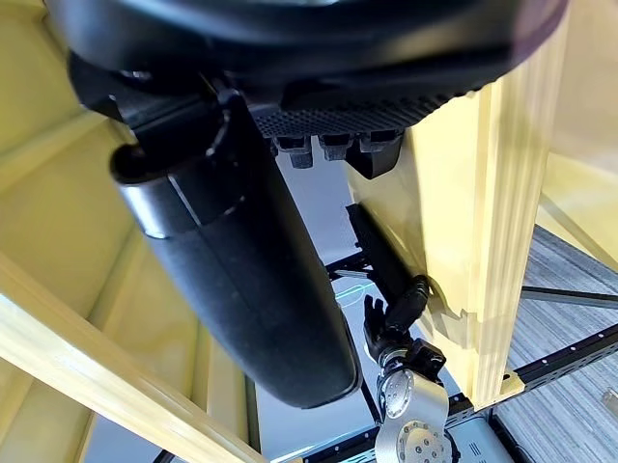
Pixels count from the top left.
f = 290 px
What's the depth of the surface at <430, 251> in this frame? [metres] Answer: approximately 0.336 metres
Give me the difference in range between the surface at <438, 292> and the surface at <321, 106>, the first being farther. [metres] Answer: approximately 0.311 metres
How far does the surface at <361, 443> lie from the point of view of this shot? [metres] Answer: approximately 0.644 metres
